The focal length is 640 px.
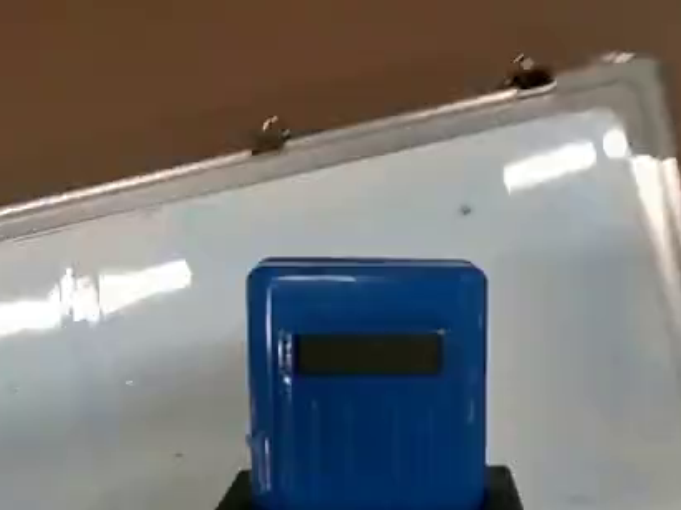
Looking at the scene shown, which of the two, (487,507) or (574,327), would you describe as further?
(574,327)

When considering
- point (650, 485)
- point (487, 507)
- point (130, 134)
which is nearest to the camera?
point (487, 507)

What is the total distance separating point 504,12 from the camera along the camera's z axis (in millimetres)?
289

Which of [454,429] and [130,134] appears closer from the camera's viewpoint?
[454,429]

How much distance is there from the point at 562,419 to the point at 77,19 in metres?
0.291

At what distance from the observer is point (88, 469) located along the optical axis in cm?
30.6

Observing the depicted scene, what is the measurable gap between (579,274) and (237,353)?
15.8 cm

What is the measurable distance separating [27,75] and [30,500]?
199mm

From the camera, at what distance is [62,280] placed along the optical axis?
309 millimetres

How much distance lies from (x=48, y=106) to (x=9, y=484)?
0.177m

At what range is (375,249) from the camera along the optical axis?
289 mm

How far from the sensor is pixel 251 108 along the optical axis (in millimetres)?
304

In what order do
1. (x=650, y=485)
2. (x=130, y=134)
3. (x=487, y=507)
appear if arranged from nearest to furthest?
(x=487, y=507) → (x=650, y=485) → (x=130, y=134)

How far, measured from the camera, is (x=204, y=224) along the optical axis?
11.80 inches

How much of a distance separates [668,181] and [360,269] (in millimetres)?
202

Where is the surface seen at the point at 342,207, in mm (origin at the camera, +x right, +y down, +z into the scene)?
(1, -21, 291)

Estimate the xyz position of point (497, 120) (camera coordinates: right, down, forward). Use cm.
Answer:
(7.0, -6.0, 28.0)

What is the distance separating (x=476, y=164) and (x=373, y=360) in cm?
17.3

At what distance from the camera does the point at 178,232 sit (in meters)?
0.301

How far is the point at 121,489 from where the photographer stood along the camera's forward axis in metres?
0.304

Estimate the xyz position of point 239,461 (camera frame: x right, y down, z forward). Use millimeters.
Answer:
(-45, 94, 297)

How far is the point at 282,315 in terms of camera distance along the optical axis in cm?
13.0

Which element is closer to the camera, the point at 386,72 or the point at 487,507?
the point at 487,507
